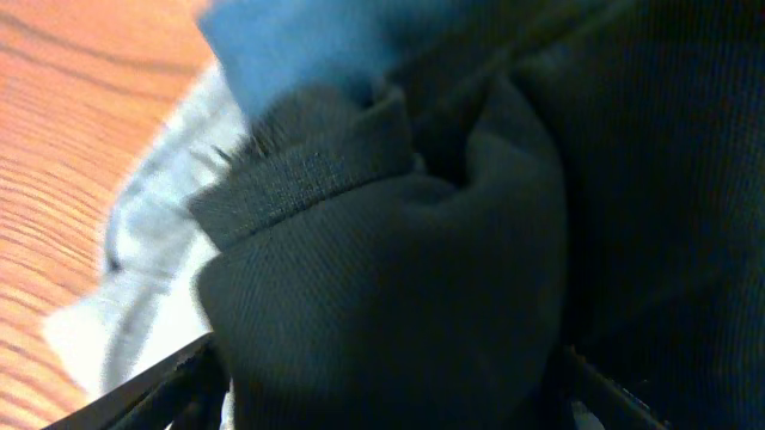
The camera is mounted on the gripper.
With depth held fixed, what translation aligns the gripper with the black garment @ <395, 250>? Answer in mm.
Right by 3 millimeters and up by 36 millimeters
